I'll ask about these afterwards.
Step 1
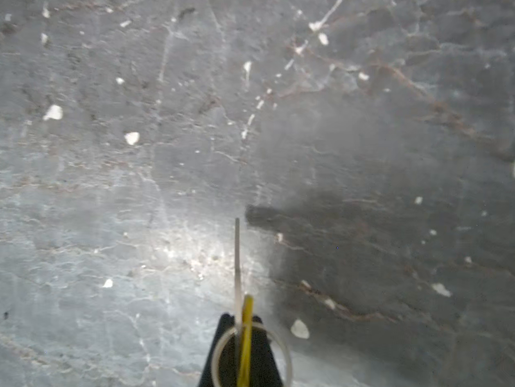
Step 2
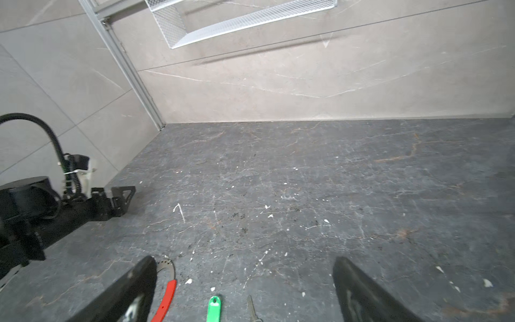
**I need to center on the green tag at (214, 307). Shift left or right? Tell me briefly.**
Left, as far as I can tell.

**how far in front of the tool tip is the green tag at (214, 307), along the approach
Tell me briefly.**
Close to 10.4 centimeters.

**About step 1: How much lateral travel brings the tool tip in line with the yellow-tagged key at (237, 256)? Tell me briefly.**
Roughly 0.1 centimeters to the left.

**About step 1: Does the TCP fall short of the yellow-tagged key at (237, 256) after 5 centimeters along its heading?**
Nope.

